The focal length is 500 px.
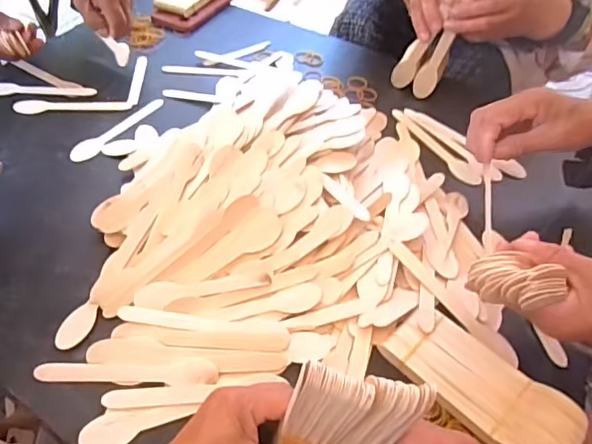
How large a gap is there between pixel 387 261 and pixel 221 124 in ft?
0.795

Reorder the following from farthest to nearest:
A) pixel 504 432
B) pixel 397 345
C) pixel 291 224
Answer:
pixel 291 224, pixel 397 345, pixel 504 432

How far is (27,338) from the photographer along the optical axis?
0.425 meters

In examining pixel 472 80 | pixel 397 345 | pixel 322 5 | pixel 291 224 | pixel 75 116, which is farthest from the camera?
pixel 322 5

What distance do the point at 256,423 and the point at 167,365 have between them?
0.113 metres

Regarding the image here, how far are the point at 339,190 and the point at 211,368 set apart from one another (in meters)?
0.235

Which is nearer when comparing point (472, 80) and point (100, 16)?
point (100, 16)

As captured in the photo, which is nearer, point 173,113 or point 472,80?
point 173,113

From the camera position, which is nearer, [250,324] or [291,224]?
[250,324]

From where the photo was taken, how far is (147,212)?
50.4cm

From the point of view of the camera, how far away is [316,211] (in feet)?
1.730

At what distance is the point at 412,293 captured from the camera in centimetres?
50.6

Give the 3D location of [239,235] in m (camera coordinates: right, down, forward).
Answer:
(-0.058, 0.014, 0.499)

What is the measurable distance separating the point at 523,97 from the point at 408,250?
196 mm

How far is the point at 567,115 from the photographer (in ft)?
1.779

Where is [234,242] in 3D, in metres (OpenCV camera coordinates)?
(-0.064, 0.020, 0.496)

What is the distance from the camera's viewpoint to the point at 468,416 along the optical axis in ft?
1.424

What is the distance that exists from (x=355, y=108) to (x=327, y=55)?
0.228 metres

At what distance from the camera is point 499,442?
1.384 feet

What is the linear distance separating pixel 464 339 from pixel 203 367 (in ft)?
0.782

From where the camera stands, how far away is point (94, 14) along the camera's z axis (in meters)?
0.658

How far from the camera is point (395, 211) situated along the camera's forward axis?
1.856ft

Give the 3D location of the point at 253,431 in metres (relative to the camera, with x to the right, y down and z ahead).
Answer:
(-0.031, 0.144, 0.349)
